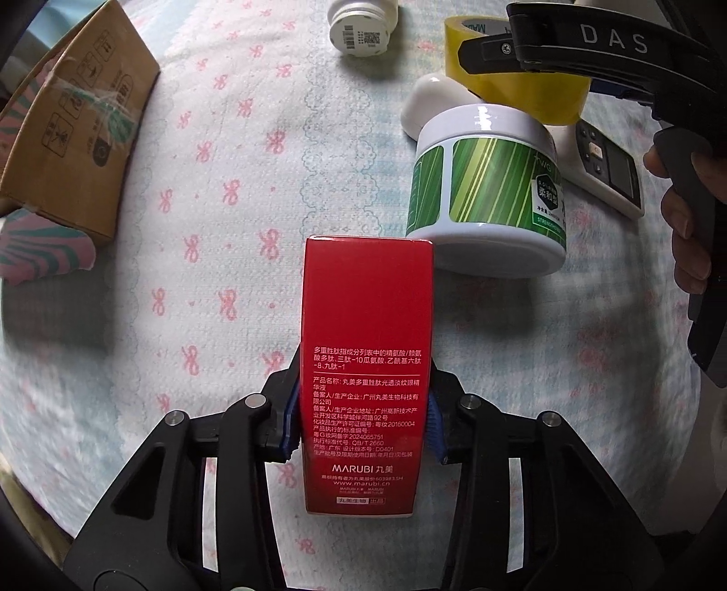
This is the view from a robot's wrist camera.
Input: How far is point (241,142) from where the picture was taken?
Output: 5.5 in.
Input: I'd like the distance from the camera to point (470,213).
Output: 3.2 in.
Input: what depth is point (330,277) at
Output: 3.4 in.
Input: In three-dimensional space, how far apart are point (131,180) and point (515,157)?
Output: 8.8 in.
